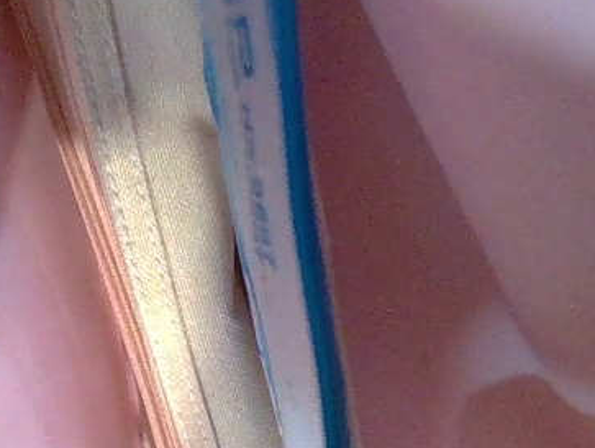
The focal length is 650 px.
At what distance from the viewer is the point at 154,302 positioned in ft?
0.36

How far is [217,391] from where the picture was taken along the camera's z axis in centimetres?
11.8

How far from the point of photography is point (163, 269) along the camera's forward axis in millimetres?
109

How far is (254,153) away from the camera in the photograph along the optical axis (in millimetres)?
90

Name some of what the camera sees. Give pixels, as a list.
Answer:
- thin white-and-blue book [259, 181]
